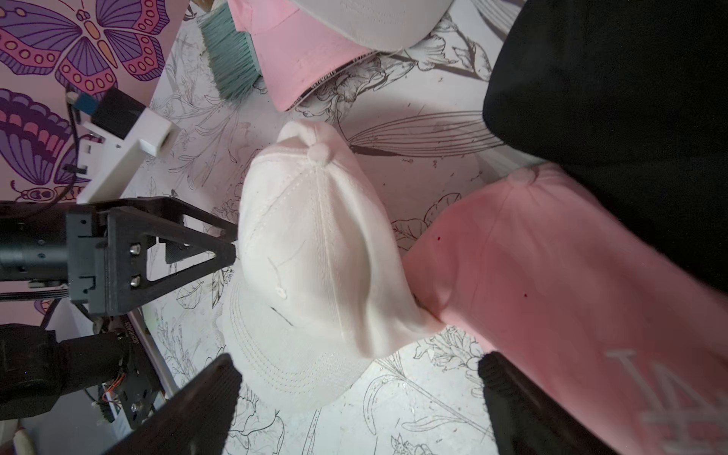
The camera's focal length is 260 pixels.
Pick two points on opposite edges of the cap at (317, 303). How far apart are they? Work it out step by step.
Physical size: about 17.8 cm
Opposite edges: (249, 169), (356, 378)
Size in the image = sqrt((356 - 249)^2 + (378 - 169)^2) = 235 px
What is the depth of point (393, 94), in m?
0.236
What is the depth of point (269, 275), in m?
0.141
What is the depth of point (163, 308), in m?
0.361
